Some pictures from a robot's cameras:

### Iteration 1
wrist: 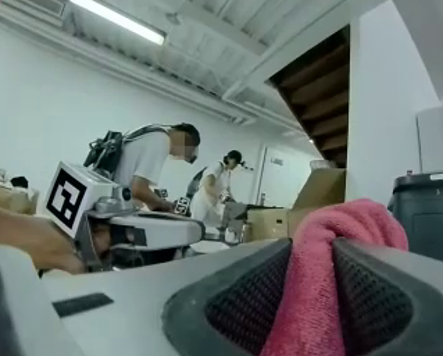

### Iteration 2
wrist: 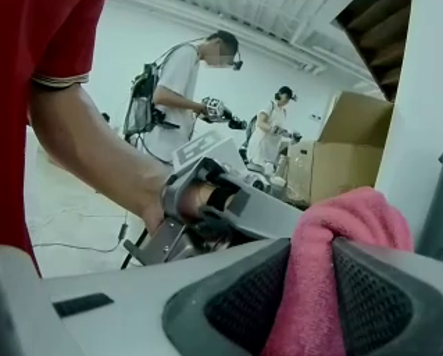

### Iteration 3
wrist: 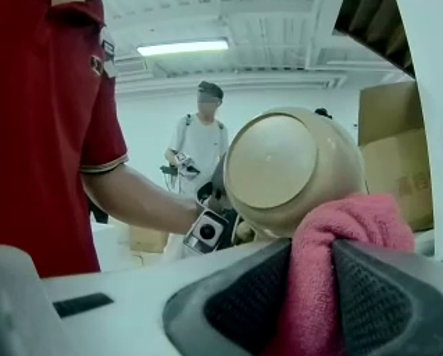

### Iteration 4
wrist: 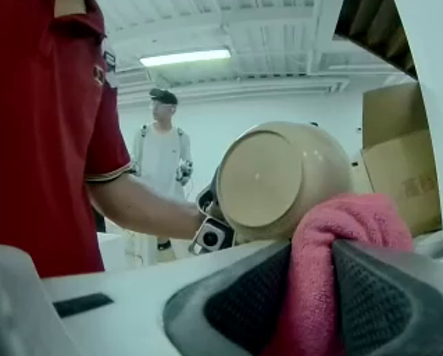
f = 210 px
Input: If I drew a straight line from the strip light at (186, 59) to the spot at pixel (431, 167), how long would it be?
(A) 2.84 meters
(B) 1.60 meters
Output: (A) 2.84 meters
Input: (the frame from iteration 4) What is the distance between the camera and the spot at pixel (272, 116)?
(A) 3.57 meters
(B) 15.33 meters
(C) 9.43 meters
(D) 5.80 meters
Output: (A) 3.57 meters
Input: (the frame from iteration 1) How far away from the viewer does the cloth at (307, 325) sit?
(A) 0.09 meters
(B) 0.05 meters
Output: (A) 0.09 meters
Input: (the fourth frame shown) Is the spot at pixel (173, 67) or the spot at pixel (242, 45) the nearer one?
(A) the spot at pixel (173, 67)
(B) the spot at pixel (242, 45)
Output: (B) the spot at pixel (242, 45)
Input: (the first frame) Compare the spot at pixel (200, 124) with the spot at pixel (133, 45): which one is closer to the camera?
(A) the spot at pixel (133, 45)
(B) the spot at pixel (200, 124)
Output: (A) the spot at pixel (133, 45)
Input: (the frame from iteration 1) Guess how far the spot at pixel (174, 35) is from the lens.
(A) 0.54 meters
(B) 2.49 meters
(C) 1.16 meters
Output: (B) 2.49 meters
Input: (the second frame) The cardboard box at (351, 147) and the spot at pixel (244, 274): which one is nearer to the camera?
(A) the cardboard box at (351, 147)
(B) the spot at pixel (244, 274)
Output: (B) the spot at pixel (244, 274)
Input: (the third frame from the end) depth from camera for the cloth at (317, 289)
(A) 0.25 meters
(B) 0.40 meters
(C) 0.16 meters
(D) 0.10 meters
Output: (D) 0.10 meters
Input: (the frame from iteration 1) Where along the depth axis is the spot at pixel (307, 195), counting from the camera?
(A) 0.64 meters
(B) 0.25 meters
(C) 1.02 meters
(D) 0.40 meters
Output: (C) 1.02 meters
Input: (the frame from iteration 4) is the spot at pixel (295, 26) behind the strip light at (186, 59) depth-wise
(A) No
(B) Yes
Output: (A) No
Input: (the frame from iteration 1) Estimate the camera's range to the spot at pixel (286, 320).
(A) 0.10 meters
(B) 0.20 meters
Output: (A) 0.10 meters
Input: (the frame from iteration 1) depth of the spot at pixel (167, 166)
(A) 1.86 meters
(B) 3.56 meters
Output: (B) 3.56 meters
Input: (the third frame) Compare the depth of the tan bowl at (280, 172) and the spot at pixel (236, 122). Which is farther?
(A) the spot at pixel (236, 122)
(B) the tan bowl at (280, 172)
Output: (A) the spot at pixel (236, 122)
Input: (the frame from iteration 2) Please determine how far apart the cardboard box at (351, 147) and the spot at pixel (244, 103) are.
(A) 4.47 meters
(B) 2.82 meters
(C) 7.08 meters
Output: (B) 2.82 meters
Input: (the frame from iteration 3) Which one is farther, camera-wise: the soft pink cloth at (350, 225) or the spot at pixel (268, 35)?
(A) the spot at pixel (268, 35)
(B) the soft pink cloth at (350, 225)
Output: (A) the spot at pixel (268, 35)
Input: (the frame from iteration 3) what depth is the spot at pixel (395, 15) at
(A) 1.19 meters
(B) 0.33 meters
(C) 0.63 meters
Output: (A) 1.19 meters
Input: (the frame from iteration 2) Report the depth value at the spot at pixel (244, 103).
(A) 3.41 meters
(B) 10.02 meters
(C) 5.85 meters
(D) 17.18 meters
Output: (A) 3.41 meters
